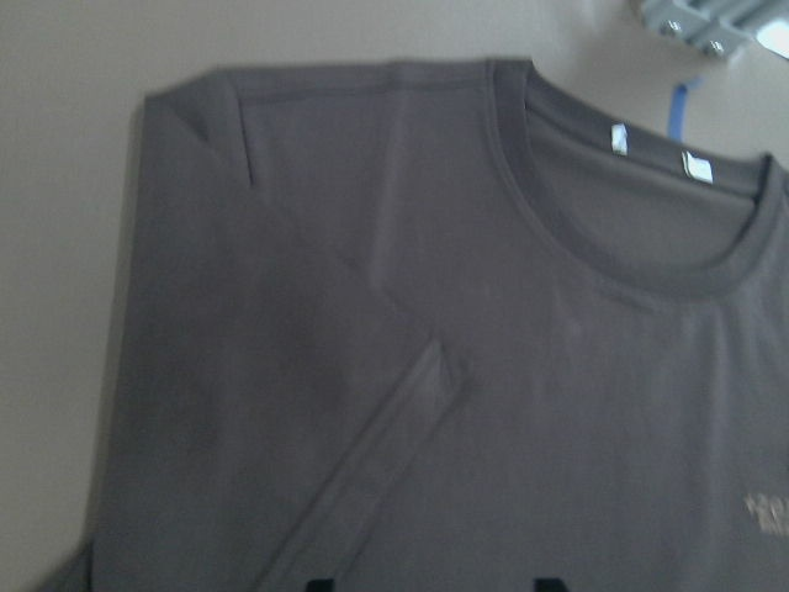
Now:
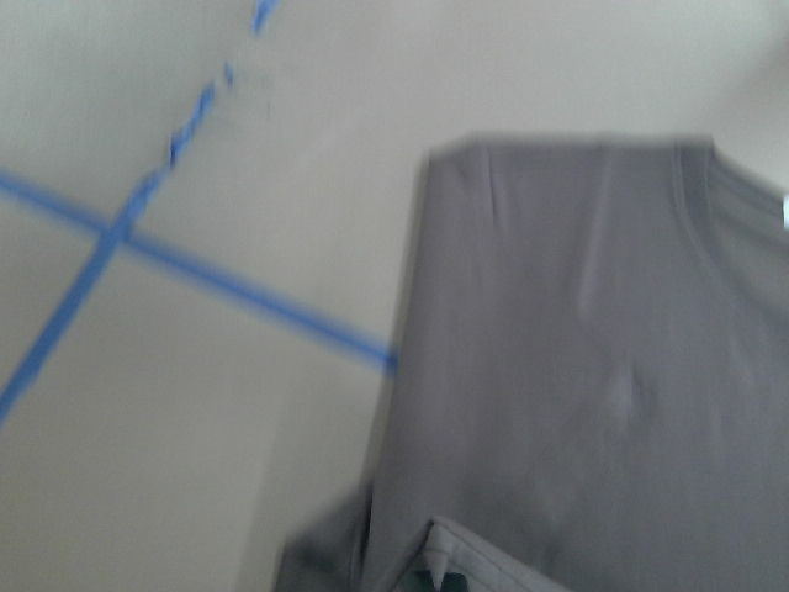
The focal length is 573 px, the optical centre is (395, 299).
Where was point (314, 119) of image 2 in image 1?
out of view
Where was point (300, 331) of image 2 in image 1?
out of view
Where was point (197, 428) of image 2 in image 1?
out of view
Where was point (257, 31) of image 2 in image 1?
out of view
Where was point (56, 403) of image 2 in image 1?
out of view
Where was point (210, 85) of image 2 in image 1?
out of view
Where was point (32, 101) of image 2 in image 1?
out of view
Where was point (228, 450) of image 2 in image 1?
out of view
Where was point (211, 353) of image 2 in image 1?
out of view
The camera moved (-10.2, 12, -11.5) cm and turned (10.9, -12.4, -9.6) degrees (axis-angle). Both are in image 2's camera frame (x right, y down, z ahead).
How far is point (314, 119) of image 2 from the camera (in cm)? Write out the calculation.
In image 1: out of view, so can't triangulate
Depth ≈ 33.6 cm
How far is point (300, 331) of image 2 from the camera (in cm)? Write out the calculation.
In image 1: out of view, so can't triangulate
Depth ≈ 29.1 cm
